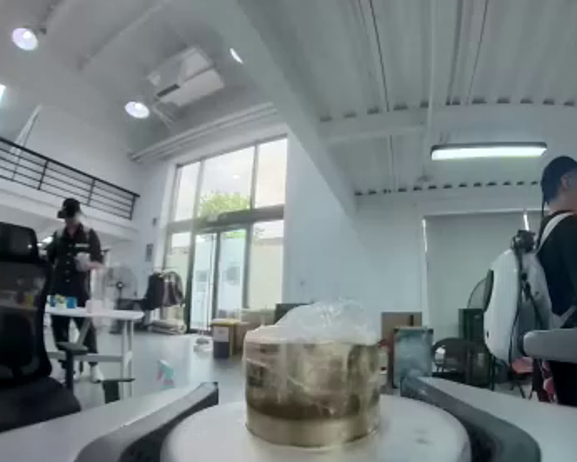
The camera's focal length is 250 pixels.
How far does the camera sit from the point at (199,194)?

6198mm

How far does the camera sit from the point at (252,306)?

4737mm

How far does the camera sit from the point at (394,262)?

3663mm

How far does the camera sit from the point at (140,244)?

6240mm

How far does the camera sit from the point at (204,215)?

5891mm

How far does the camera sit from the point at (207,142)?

6022mm

